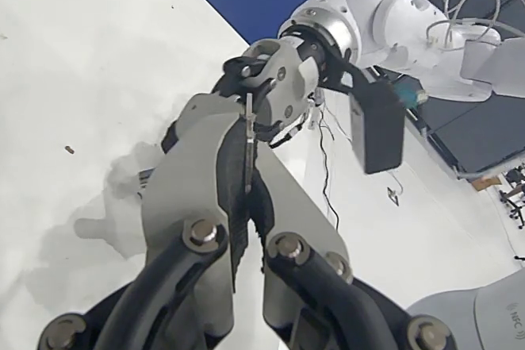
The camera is 0.292 m above the work surface.
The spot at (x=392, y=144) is 0.223 m above the work surface.
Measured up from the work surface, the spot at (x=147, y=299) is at 0.223 m.
